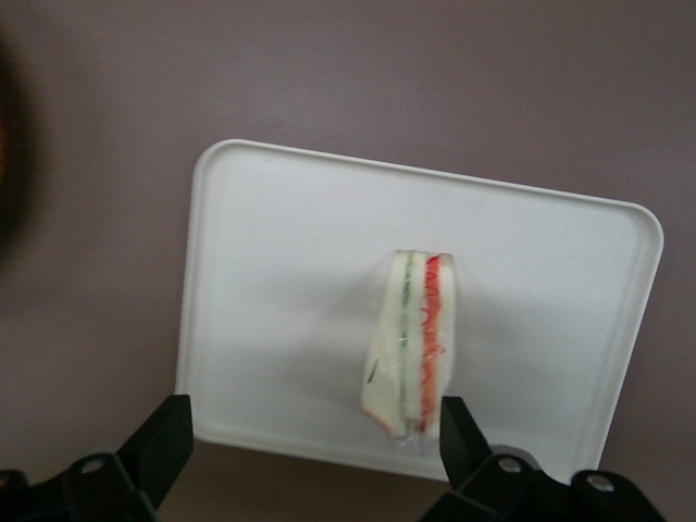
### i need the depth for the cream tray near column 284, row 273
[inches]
14.2in

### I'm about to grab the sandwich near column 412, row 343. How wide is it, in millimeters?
61mm

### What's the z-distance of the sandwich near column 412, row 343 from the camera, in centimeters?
29.6cm

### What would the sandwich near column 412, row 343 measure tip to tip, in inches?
5.7in

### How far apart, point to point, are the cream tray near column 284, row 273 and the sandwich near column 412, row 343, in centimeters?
12.9cm

